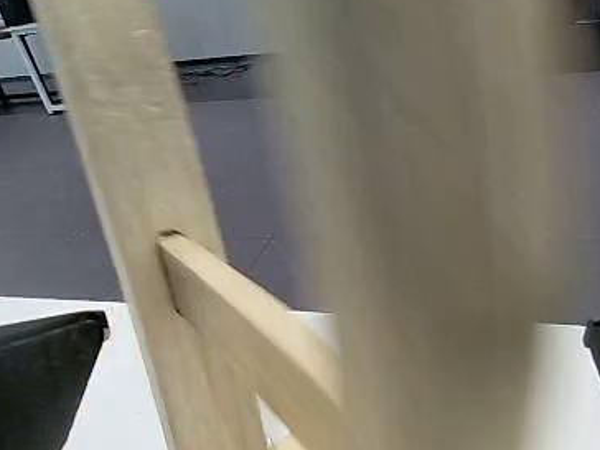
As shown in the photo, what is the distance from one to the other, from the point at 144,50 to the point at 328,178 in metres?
0.104

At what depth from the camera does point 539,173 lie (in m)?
0.061

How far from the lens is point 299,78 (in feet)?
0.209

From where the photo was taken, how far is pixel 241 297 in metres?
0.115

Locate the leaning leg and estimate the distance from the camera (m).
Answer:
(404,201), 0.058 m

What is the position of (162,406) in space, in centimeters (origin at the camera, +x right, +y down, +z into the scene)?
(-4.5, 6.0, 16.4)

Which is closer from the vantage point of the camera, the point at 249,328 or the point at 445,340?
the point at 445,340

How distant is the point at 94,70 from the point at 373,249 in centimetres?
10.9

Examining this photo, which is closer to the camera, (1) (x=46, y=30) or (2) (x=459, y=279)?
(2) (x=459, y=279)

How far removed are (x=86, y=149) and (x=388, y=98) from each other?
109 mm

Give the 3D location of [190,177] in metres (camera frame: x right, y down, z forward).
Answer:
(-0.032, -0.014, 0.156)

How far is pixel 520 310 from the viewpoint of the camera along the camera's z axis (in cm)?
6.1

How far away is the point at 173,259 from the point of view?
0.467ft

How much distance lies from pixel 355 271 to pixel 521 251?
0.021 meters

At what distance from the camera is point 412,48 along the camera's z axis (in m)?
0.053

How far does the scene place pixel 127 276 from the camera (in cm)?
14.8

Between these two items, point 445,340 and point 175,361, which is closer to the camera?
point 445,340

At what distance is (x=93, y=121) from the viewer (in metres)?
0.142
